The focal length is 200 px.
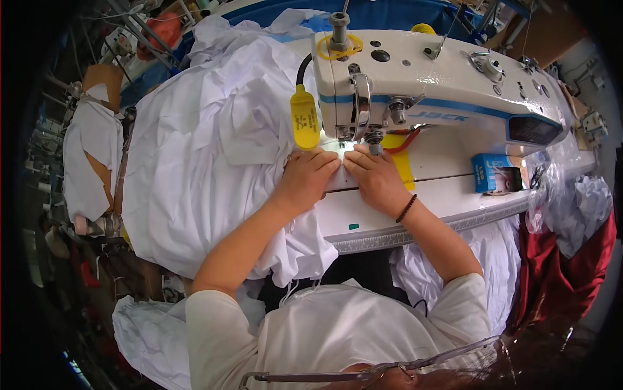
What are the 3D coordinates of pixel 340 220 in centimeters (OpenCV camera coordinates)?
(2.6, 4.8, 35.2)

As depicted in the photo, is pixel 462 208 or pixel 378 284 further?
pixel 378 284

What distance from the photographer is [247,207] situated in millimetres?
348

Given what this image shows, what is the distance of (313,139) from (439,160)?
29.1 cm

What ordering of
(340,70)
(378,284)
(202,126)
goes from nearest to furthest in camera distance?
1. (340,70)
2. (202,126)
3. (378,284)

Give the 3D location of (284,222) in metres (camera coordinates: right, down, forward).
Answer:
(-0.068, 0.047, 0.321)

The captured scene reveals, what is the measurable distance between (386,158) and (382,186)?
56 millimetres

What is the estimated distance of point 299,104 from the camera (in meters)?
0.193

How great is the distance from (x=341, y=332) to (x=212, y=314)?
17.8 centimetres

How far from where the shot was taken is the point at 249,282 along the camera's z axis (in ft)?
2.004

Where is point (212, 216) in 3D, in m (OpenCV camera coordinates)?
(-0.223, 0.045, 0.345)

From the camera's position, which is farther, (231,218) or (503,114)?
(231,218)

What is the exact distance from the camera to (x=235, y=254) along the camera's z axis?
0.288 meters

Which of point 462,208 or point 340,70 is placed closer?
point 340,70

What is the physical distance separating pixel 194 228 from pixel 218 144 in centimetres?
18.0

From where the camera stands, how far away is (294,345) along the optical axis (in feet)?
0.638

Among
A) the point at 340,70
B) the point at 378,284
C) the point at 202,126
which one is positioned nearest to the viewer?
the point at 340,70

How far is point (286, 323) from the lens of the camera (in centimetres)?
24.0

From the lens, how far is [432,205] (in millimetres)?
338

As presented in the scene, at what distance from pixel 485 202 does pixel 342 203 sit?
319mm

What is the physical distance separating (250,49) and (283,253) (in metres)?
0.444

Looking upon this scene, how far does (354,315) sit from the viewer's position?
262 millimetres

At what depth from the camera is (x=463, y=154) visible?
35.6 cm
